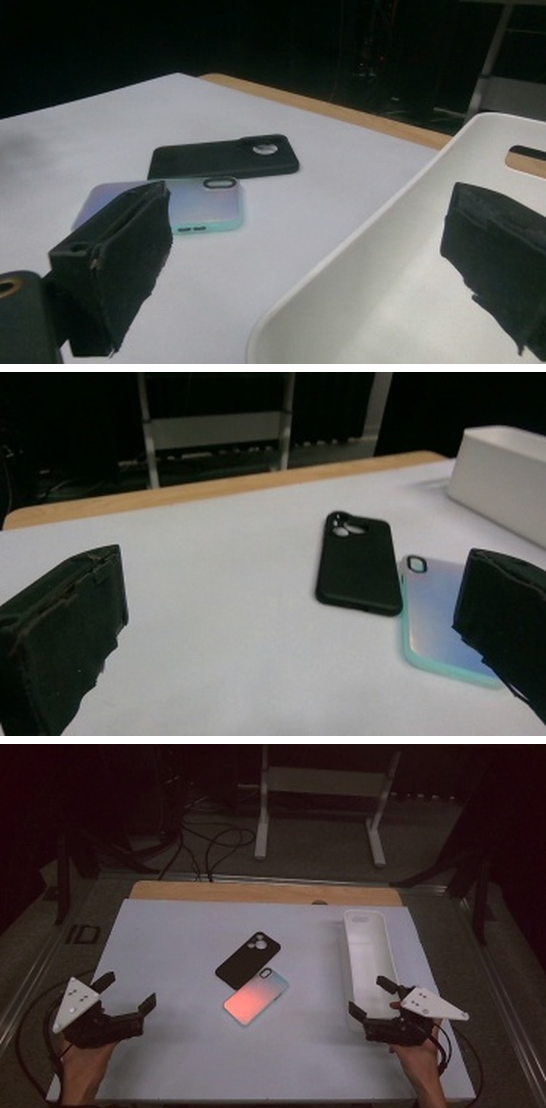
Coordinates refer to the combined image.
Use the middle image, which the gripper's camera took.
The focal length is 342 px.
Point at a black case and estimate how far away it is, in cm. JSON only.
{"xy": [358, 564], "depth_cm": 34.3}
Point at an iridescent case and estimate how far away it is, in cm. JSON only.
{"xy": [439, 622], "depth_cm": 29.1}
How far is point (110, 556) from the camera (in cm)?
8.2
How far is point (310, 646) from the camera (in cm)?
26.8
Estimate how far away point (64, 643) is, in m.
0.065
